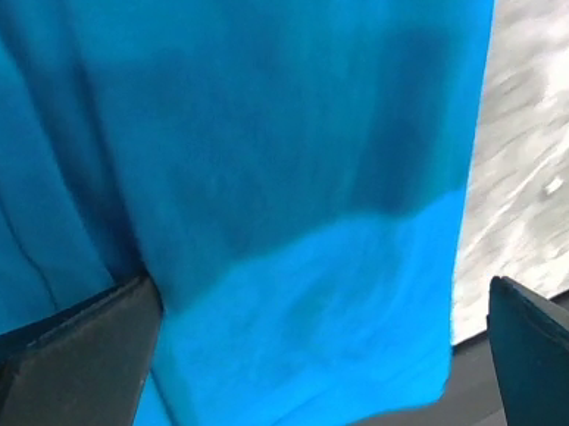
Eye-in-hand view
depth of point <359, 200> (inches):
6.3
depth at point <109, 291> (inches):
5.1
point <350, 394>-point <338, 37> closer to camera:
point <338, 37>
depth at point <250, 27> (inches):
4.8
